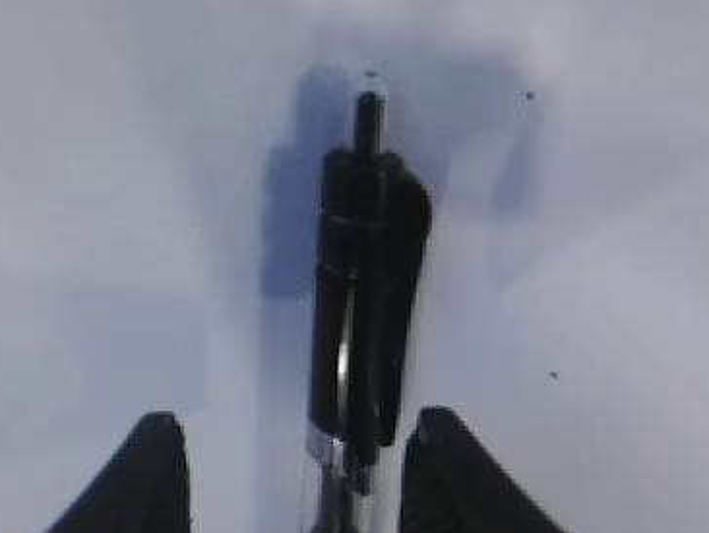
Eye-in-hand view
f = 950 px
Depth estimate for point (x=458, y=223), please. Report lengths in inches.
approx. 6 inches
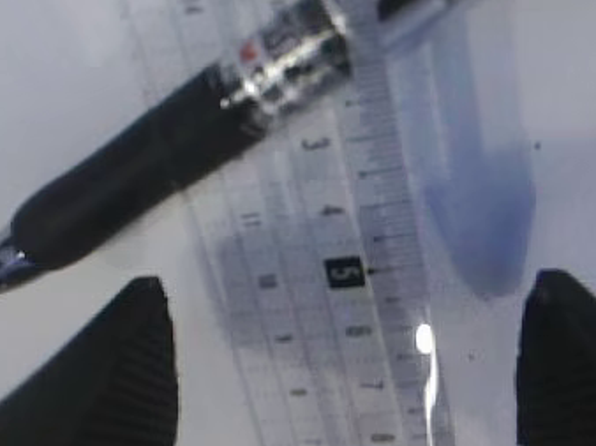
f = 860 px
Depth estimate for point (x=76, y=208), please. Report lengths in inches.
approx. 5 inches
